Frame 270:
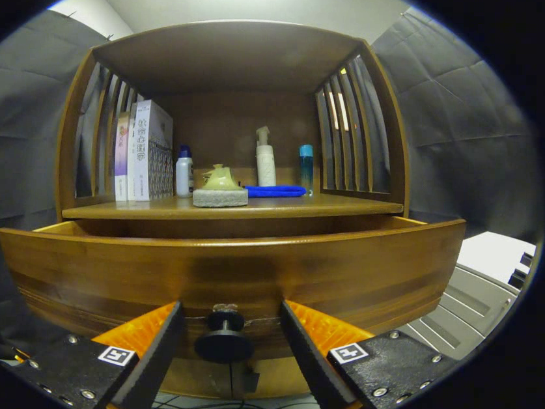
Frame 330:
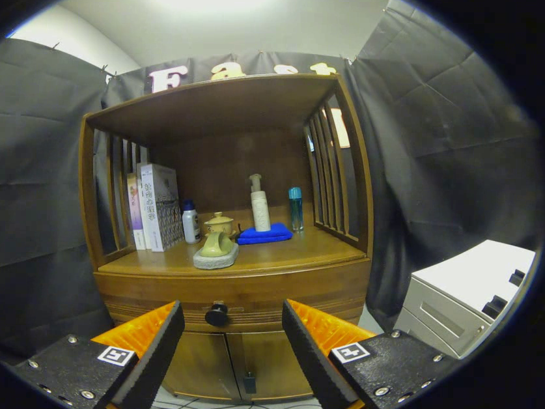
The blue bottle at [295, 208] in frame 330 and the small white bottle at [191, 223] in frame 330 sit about 300 millimeters from each other.
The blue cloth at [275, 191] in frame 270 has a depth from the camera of 458 millimeters.
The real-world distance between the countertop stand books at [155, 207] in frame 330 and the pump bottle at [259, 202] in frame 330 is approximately 292 millimeters.
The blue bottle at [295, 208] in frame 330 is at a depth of 621 millimeters.
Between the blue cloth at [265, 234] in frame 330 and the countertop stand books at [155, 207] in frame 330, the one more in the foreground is the countertop stand books.
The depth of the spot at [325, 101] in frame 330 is 425 millimeters.
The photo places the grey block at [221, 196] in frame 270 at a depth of 264 millimeters.
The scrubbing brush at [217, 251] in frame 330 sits 359 millimeters from the camera.
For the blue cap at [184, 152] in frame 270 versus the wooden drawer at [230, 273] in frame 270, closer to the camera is the wooden drawer.
